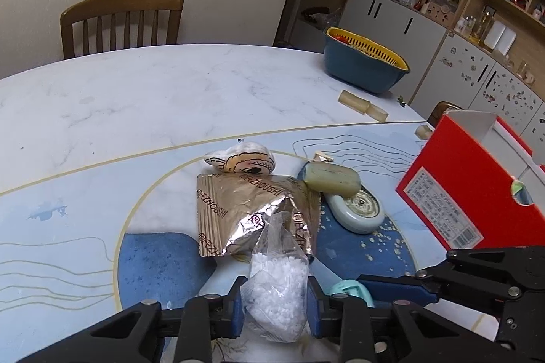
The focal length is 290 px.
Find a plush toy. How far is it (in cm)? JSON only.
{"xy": [242, 157], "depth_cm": 21.6}
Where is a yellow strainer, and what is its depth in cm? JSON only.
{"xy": [388, 55], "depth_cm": 52.5}
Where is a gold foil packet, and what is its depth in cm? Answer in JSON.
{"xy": [248, 213], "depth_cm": 18.7}
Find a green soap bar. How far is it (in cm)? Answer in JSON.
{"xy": [332, 177], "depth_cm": 24.0}
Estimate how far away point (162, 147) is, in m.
0.26
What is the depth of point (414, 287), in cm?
15.4
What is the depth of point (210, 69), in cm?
39.0
